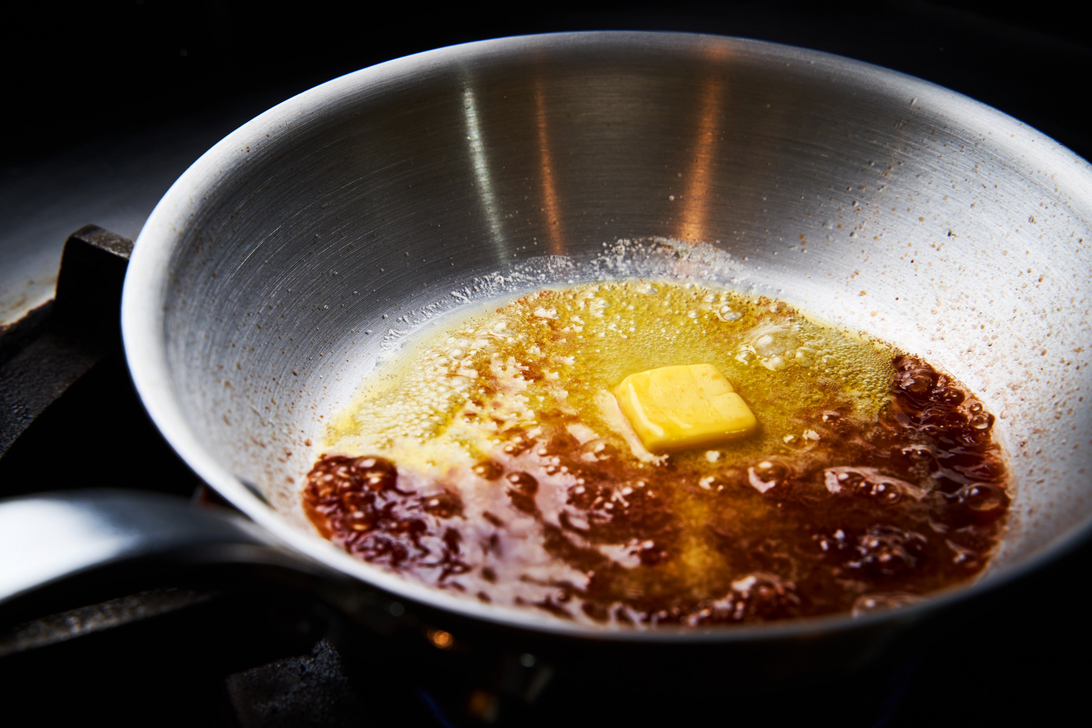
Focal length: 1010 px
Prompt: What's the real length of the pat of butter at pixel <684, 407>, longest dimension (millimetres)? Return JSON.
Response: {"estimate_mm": 32}

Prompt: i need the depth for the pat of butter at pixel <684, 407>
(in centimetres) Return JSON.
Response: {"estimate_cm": 22.4}

